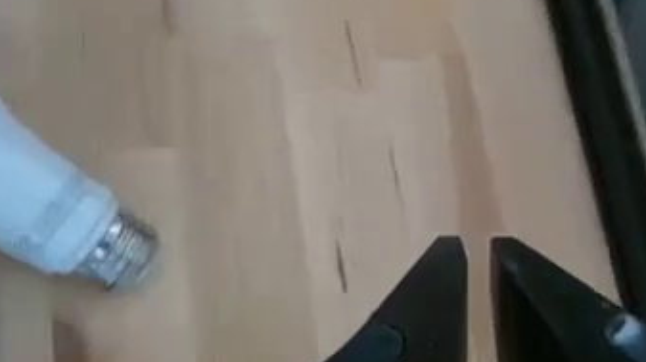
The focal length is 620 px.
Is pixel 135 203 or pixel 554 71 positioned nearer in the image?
pixel 135 203

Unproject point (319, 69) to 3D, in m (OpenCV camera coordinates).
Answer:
(-0.001, -0.044, 0.249)

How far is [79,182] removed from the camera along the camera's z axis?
7.98 inches

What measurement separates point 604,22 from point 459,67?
0.264 feet

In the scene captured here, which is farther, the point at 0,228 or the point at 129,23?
the point at 129,23

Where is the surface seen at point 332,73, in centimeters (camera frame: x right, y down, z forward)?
(0.5, -4.3, 25.0)

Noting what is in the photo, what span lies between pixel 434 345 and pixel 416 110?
0.640 feet

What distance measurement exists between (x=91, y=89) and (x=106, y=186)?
35mm

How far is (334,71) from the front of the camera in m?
0.250

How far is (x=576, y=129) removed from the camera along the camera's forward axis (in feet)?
0.878

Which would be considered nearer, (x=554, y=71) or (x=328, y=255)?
(x=328, y=255)

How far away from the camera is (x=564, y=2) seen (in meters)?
0.276

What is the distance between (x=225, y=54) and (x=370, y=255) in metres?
0.094

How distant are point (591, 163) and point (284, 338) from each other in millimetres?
151

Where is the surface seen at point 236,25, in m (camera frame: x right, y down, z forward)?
(-0.032, -0.060, 0.246)

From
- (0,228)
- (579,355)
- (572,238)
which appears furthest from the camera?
(572,238)

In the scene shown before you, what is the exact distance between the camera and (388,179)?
0.244m

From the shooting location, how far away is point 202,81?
238mm

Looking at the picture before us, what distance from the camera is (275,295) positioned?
226 mm

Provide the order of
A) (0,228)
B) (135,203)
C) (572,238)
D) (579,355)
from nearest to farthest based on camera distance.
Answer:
(579,355) → (0,228) → (135,203) → (572,238)

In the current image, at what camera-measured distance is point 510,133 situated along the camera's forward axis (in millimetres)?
260

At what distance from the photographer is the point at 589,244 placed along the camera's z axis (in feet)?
0.834

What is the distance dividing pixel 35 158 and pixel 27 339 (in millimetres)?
58
